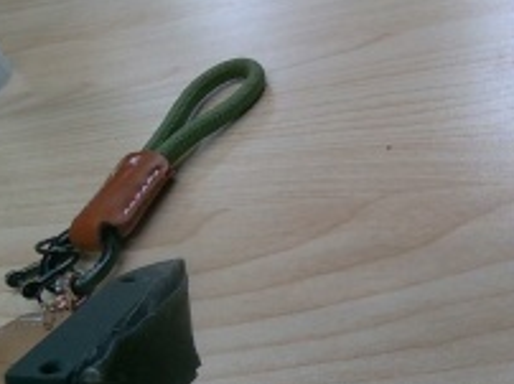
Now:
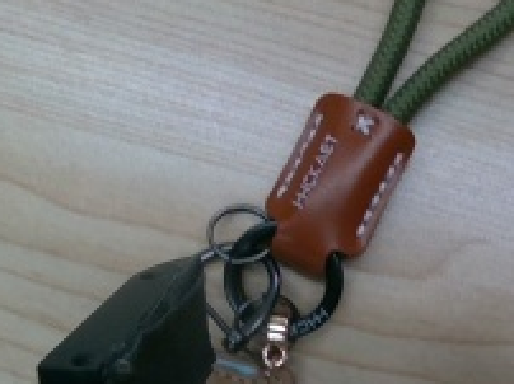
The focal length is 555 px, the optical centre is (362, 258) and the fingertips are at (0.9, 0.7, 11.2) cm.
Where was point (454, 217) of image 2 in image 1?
[205, 203]
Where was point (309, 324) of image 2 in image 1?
[86, 279]
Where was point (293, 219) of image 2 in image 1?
[83, 218]
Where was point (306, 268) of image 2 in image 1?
[89, 244]
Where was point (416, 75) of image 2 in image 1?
[179, 134]
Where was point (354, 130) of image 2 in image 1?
[130, 164]
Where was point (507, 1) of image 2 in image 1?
[236, 94]
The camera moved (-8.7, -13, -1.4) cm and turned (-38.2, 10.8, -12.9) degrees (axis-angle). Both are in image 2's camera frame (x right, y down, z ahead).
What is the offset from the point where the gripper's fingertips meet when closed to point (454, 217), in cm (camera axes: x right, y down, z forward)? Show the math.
Match in image 1: (205, 203)
Lens distortion: small
Corrected for the turn = (205, 203) rotated by (38.2, -10.8, 12.9) degrees = (64, -386)
Shift in y = -386 - 217 = -603 px
Pixels from centre = -386 - 258 = -644 px
Depth = (focal length * move down - pixels from centre * move ahead) / shift = (555 * (-13) - (-644) * (-1.4)) / (-603) = (-7215 - 901.6) / (-603) = -8116.6 / (-603) = 13.5 cm
Right of the camera = (x - centre x) * depth / focal length = (454 - 362) * 13.5 / 555 = 2.2 cm
Down from the camera = (y - centre y) * depth / focal length = (217 - 258) * 13.5 / 555 = -1.0 cm
From the fingertips = (right, down, depth) - fingertips = (2.2, -1.0, 13.5) - (0.9, 0.7, 11.2) = (1.3, -1.7, 2.3) cm
Between the fingers? no
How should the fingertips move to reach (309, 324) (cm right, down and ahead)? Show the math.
Match in image 1: (86, 279)
Lens distortion: small
Corrected for the turn = (86, 279) rotated by (38.2, -10.8, 12.9) degrees = (-124, -298)
Shift in y = -298 - 324 = -622 px
Pixels from centre = -298 - 258 = -556 px
Depth = (focal length * move down - pixels from centre * move ahead) / shift = (555 * (-13) - (-556) * (-1.4)) / (-622) = (-7215 - 778.4) / (-622) = -7993.4 / (-622) = 12.9 cm
Right of the camera = (x - centre x) * depth / focal length = (309 - 362) * 12.9 / 555 = -1.2 cm
Down from the camera = (y - centre y) * depth / focal length = (324 - 258) * 12.9 / 555 = 1.5 cm
From the fingertips = (right, down, depth) - fingertips = (-1.2, 1.5, 12.9) - (0.9, 0.7, 11.2) = (-2.1, 0.8, 1.7) cm
Between the fingers? maybe
